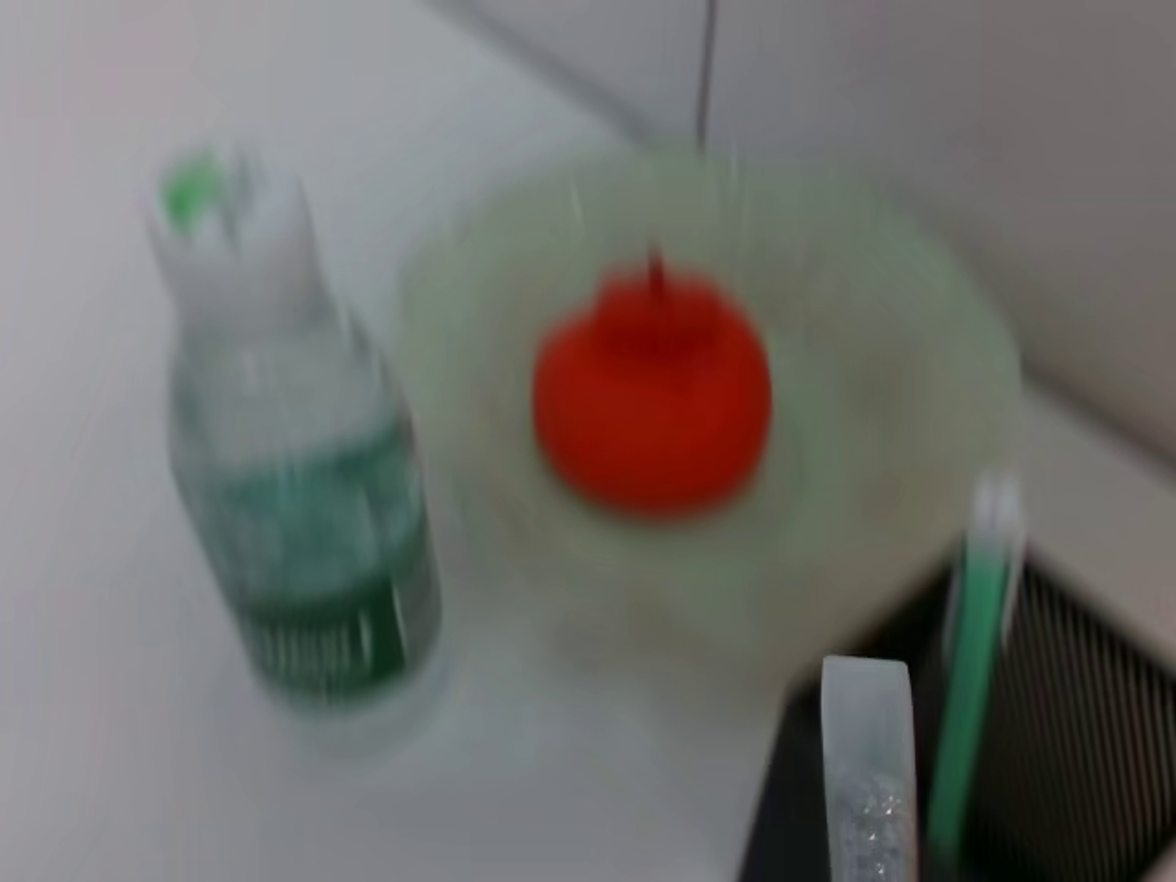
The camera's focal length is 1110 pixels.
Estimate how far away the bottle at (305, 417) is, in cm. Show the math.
Physical span ≈ 5.6 cm
Edges: (173, 473), (390, 382)
Span in the image = √((390 − 173)² + (473 − 382)²) = 235 px
Depth = focal length × physical span / span in the image = 1110 × 5.6 / 235 = 26.5 cm
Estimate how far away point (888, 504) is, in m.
0.393
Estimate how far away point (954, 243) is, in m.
0.452
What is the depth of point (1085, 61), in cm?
37.2
